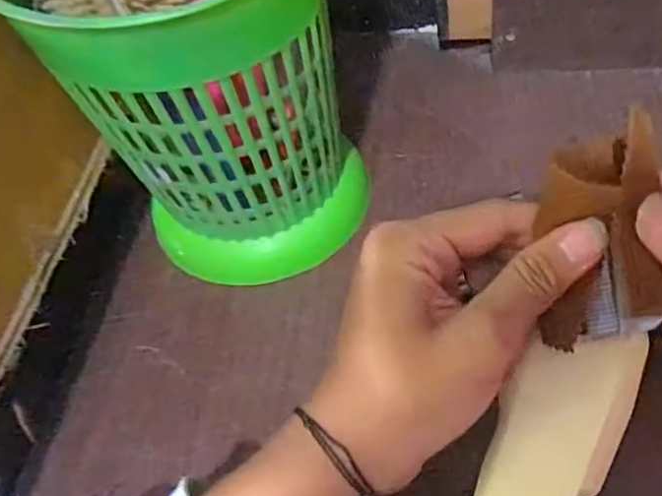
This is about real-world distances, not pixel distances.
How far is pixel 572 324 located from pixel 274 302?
16.0 cm

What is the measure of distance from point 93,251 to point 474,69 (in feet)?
0.83

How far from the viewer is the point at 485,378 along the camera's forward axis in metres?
0.19

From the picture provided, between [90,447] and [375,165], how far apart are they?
202 mm

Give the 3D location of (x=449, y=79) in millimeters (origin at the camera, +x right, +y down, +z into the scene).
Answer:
(81, -110, 390)

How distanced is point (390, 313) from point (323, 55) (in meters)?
0.12

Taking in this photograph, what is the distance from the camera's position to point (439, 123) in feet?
1.19

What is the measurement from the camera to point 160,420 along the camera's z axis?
0.917ft

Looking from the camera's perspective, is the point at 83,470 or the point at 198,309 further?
the point at 198,309

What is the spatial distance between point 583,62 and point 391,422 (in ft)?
0.95

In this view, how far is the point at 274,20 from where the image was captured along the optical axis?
226mm

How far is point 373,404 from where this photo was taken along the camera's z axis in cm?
18.2

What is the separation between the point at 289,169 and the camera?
0.28 m

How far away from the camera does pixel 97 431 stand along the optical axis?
281 mm

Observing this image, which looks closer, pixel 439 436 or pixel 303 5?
pixel 439 436

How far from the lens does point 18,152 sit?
27.2 cm

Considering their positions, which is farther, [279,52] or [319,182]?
[319,182]

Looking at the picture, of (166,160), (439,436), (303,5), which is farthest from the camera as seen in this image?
(166,160)

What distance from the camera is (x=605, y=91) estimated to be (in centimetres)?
34.7

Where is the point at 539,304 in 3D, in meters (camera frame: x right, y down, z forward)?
(0.071, 0.019, 0.191)

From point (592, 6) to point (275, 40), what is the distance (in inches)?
8.30

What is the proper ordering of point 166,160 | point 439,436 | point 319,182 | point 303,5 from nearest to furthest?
1. point 439,436
2. point 303,5
3. point 166,160
4. point 319,182

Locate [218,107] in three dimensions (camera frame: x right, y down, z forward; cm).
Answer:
(-3.9, -5.2, 23.9)
